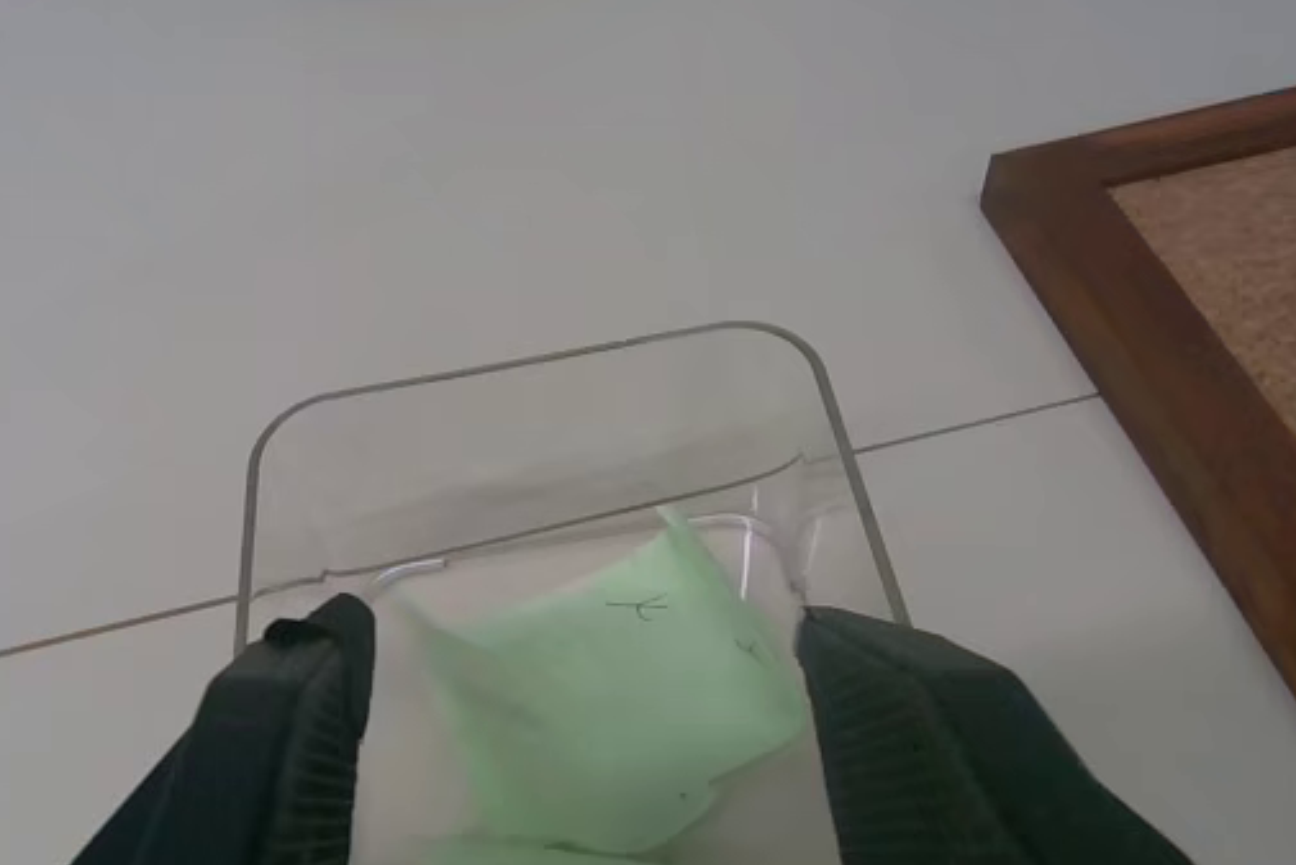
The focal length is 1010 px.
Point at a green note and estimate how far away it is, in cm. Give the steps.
Location: (609, 699)
Opposite edges: (463, 755), (772, 637)
Span in the image = √((772 - 463)² + (755 - 637)²) = 331 px
Physical span ≈ 6.5 cm
Distance from the camera = focal length × physical span / span in the image = 1010 × 6.5 / 331 = 19.8 cm
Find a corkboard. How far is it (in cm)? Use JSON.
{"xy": [1235, 227], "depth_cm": 23.0}
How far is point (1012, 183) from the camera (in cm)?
24.6
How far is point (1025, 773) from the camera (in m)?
0.067
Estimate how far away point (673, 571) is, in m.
0.204
